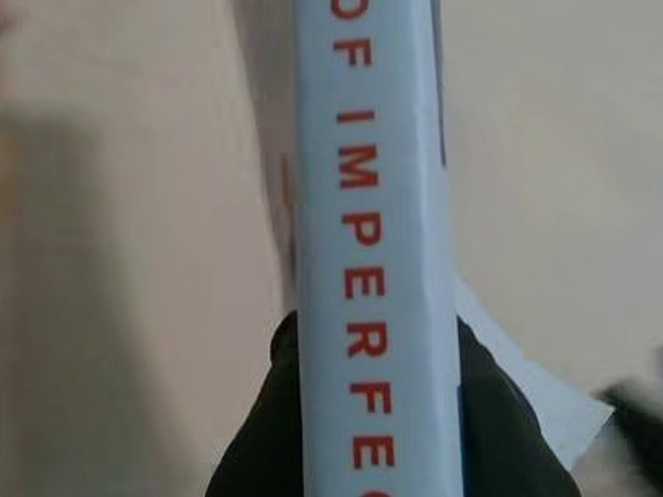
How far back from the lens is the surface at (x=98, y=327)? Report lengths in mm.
247 millimeters.
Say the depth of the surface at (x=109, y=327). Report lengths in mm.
249 millimeters.
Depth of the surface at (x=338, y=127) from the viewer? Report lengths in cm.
6.2 centimeters.
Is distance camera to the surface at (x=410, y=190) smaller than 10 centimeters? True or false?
True.
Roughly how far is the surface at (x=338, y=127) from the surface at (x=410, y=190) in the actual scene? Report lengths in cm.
0.9 centimeters.
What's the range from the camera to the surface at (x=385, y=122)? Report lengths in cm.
6.2 centimeters.
